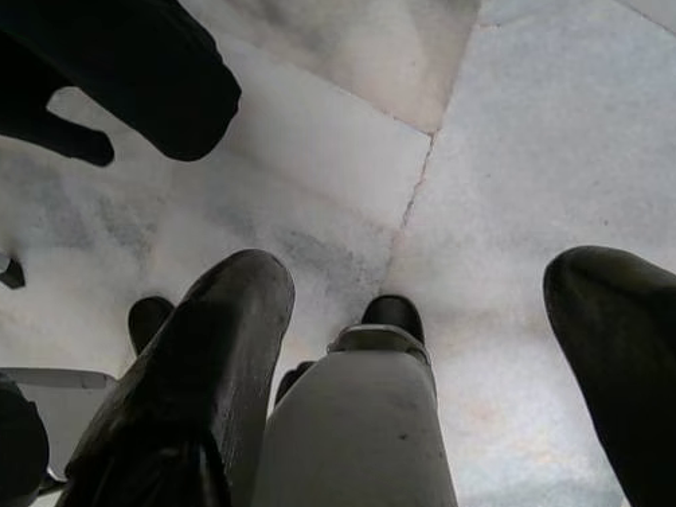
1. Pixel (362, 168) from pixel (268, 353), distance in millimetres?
543 millimeters.
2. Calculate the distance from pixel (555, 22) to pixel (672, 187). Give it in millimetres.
215 millimeters.
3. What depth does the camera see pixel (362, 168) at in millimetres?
617 millimeters.
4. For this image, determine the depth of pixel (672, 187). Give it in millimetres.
571 millimeters.
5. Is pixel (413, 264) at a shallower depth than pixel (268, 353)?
Nope.
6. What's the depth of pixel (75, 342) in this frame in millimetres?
673 millimeters.
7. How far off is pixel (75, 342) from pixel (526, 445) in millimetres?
551 millimeters.
